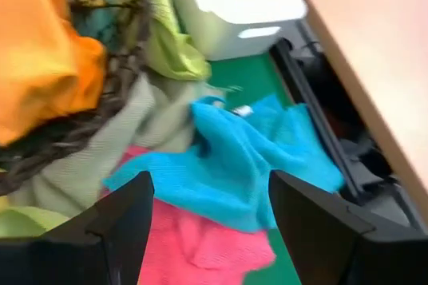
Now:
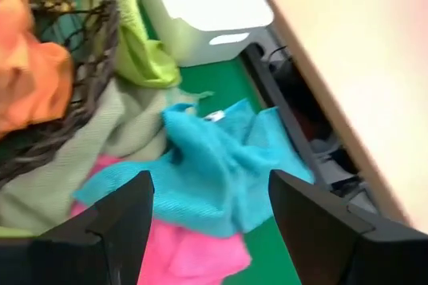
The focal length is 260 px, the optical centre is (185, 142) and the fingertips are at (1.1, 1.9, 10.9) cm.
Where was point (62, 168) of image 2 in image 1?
[95, 155]
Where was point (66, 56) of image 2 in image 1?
[102, 49]
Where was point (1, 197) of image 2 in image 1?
[39, 180]
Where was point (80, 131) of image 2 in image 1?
[111, 120]
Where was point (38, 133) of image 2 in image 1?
[73, 122]
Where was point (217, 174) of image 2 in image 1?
[244, 168]
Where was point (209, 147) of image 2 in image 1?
[236, 141]
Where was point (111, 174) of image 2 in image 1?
[139, 164]
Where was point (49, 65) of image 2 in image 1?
[87, 58]
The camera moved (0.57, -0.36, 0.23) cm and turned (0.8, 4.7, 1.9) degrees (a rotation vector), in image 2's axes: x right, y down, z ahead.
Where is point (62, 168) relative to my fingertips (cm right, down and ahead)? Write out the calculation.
Match in image 1: (95, 155)
Lens distortion: small
Corrected for the turn = (95, 155) rotated by (-0.8, -4.7, -1.9) degrees = (71, 163)
Parallax in x = 71 - 62 = 9 px, too small to triangulate
Depth by eye ≈ 20.3 cm
Right of the camera = (x - centre x) * depth / focal length = (62 - 185) * 20.3 / 260 = -9.6 cm
Down from the camera = (y - centre y) * depth / focal length = (168 - 142) * 20.3 / 260 = 2.0 cm
From the fingertips = (right, down, depth) - fingertips = (-9.6, 2.0, 20.3) - (1.1, 1.9, 10.9) = (-10.7, 0.1, 9.4) cm
Between the fingers? no
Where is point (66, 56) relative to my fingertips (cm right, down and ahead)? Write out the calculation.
Match in image 1: (102, 49)
Lens distortion: small
Corrected for the turn = (102, 49) rotated by (-0.8, -4.7, -1.9) degrees = (75, 54)
Parallax in x = 75 - 66 = 9 px, too small to triangulate
Depth by eye ≈ 25.7 cm
Right of the camera ≈ -11.9 cm
Down from the camera ≈ -8.6 cm
From the fingertips = (right, down, depth) - fingertips = (-11.9, -8.6, 25.7) - (1.1, 1.9, 10.9) = (-13.0, -10.5, 14.8) cm
Between the fingers? no
